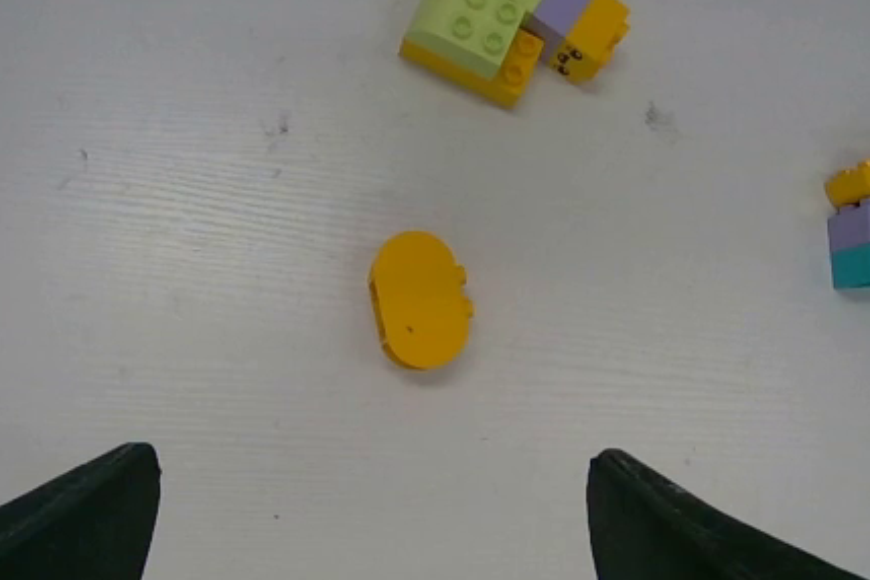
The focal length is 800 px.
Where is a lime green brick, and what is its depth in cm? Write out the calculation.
Pixel: (465, 21)
Edge pixels: (423, 2), (510, 45)
Apparent size = √((510 - 423)² + (45 - 2)²) = 97 px
Physical size ≈ 4.5 cm
Depth = focal length × physical size / apparent size = 800 × 4.5 / 97 = 37.1 cm
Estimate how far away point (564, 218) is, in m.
0.402
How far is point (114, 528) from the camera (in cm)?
12.9
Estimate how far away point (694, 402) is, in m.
0.406
